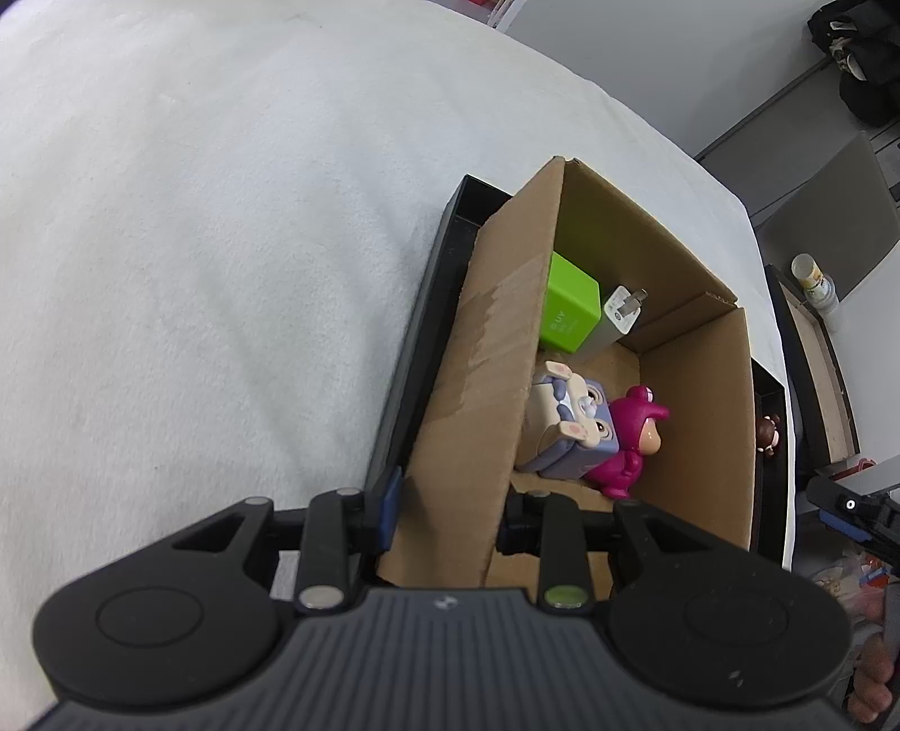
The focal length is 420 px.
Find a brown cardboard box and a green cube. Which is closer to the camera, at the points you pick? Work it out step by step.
Brown cardboard box: pixel (689, 348), depth ≈ 24.8 cm
Green cube: pixel (573, 310), depth ≈ 20.9 cm
Compare the depths: 20.9 < 24.8
Closer to the camera: green cube
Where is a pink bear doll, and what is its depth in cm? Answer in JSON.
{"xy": [635, 415], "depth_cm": 22.3}
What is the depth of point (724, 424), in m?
0.204
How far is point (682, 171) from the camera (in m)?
0.485
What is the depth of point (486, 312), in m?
0.166
